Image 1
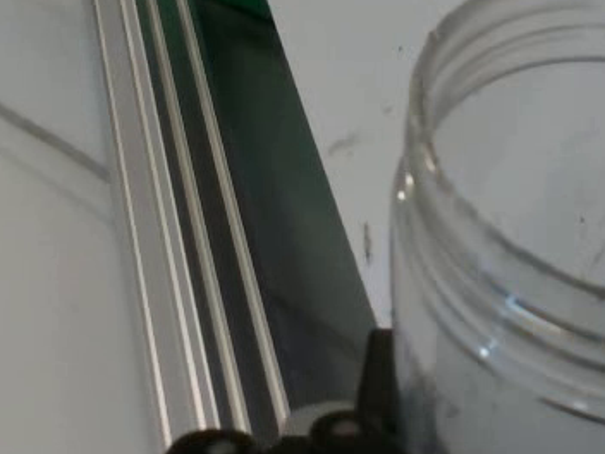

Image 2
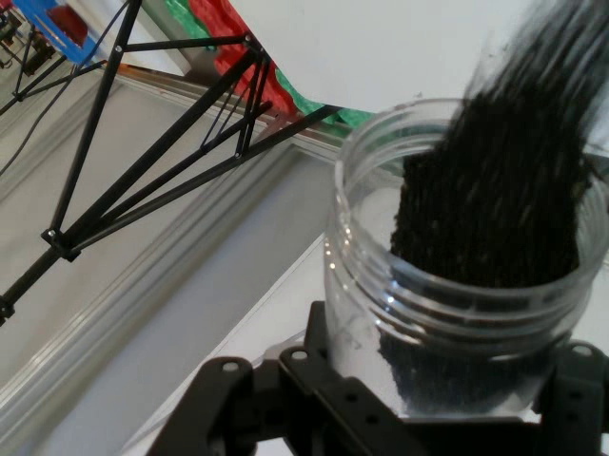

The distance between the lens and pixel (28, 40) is 141.6 in.
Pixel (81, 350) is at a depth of 44.2 in.
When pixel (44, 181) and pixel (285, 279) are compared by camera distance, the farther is pixel (44, 181).
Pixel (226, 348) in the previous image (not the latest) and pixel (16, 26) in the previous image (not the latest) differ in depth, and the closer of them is pixel (226, 348) in the previous image (not the latest).
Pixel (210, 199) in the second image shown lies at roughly 45.5 in from the camera.
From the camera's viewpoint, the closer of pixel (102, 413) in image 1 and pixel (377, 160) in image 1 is pixel (377, 160) in image 1.
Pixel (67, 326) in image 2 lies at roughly 44.4 in from the camera.
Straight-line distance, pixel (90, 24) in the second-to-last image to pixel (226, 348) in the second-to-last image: 13.8 in.
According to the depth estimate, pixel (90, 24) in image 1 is 31.5 in from the camera.
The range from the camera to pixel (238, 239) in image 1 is 24.5 in.
